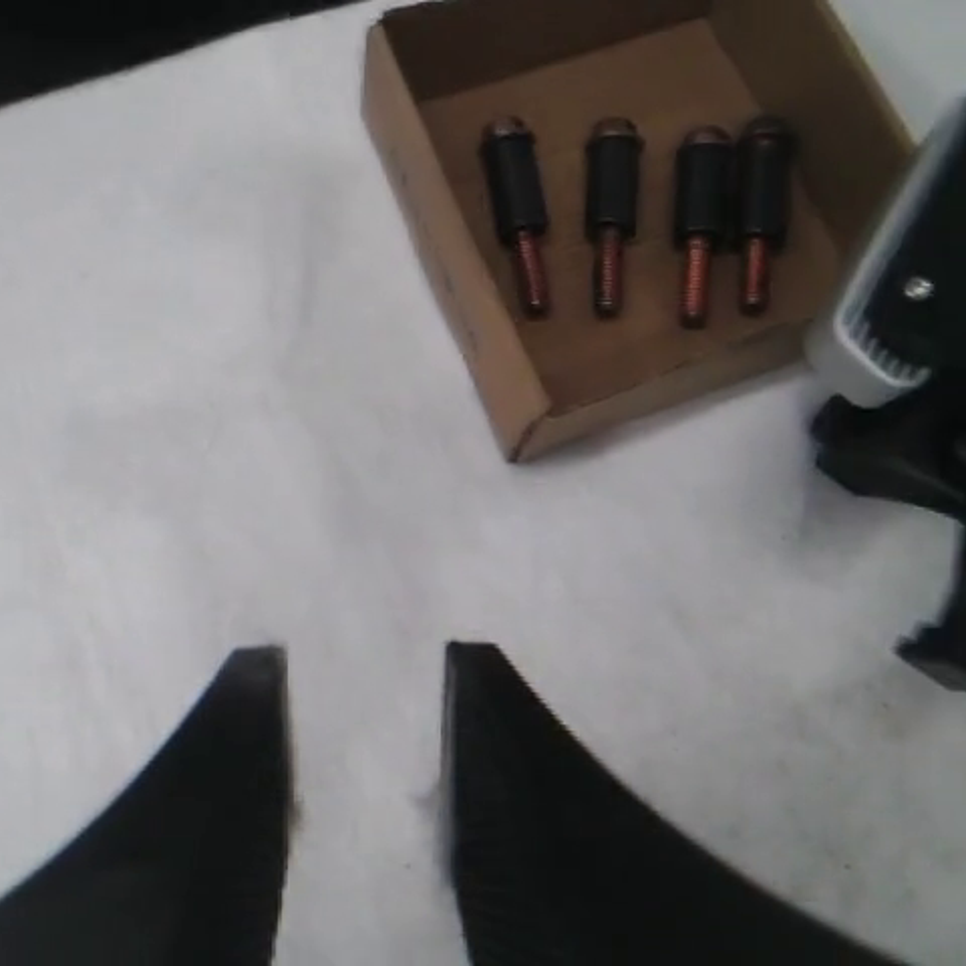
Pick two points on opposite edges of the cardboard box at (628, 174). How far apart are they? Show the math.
True size ~ 16.3 cm
Opposite edges: (419, 252), (876, 83)
Apparent size = sqrt((876 - 419)**2 + (252 - 83)**2) = 487 px
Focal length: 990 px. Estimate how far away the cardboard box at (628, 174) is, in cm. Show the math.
Depth = focal length * true size / apparent size = 990 * 16.3 / 487 = 33.1 cm
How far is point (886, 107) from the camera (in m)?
0.334
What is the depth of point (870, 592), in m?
0.340
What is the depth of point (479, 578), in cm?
32.1
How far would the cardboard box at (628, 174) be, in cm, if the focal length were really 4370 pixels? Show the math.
Depth = focal length * true size / apparent size = 4370 * 16.3 / 487 = 146.3 cm
